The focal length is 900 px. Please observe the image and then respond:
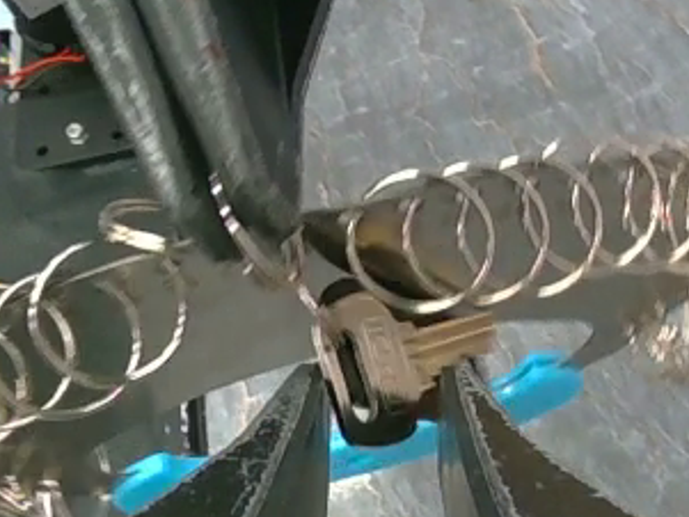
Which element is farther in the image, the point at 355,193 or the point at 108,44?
the point at 355,193

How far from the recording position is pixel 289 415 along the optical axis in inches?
4.82

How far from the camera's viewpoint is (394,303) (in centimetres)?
15.7

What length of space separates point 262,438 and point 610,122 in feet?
1.139

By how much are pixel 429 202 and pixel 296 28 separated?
38 mm

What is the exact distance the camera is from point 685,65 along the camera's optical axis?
42.6 centimetres

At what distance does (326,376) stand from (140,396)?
3.9 centimetres

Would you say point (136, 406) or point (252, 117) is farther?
point (136, 406)

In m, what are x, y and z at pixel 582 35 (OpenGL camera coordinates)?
(0.120, 0.112, -0.445)

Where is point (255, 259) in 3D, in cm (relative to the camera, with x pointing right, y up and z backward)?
(-1.3, 0.0, -13.3)

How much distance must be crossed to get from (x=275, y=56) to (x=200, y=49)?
0.025m

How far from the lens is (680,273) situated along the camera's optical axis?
6.83 inches

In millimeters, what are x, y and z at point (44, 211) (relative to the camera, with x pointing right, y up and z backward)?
(-148, 23, -453)

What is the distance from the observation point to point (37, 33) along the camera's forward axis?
478 millimetres

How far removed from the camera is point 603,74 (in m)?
0.432

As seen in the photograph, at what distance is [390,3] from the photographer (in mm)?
479

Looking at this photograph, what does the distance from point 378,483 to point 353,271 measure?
0.225 meters

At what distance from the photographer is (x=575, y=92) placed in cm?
43.1

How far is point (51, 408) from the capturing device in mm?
169

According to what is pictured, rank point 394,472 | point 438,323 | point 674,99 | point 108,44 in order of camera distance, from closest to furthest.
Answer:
point 108,44 < point 438,323 < point 394,472 < point 674,99

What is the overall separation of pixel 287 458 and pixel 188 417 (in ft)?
0.977

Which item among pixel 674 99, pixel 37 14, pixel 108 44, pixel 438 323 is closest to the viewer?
pixel 108 44

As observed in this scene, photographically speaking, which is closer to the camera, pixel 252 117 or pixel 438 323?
pixel 252 117
